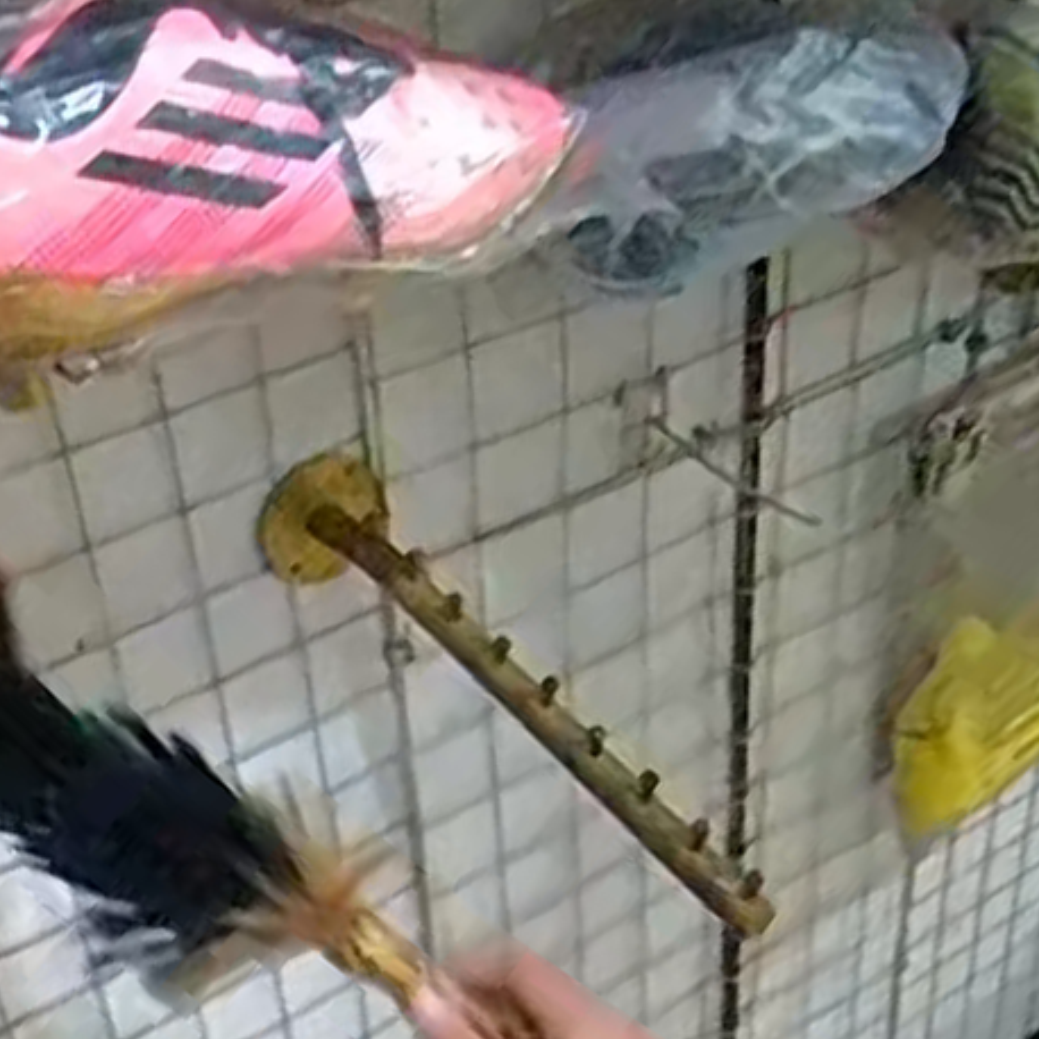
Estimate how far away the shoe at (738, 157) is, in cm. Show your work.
Edge pixels: (572, 226), (958, 119)
Actual span across the view ≈ 16.3 cm
Span in pixels = √((958 - 572)² + (226 - 119)²) = 401 px
Focal length ≈ 1570 px
Depth = focal length · actual span / span in pixels = 1570 · 16.3 / 401 = 63.8 cm
